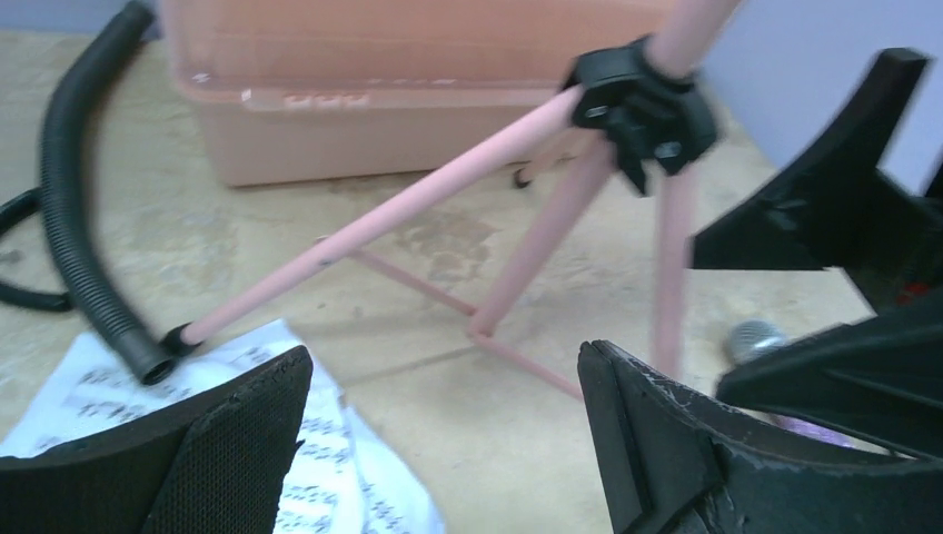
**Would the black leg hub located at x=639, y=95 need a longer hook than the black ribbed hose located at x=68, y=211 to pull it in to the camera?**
no

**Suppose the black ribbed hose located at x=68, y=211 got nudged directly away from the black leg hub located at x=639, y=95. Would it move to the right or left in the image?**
left

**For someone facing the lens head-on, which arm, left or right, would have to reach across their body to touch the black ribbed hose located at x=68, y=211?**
left

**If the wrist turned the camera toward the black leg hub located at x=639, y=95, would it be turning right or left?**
right

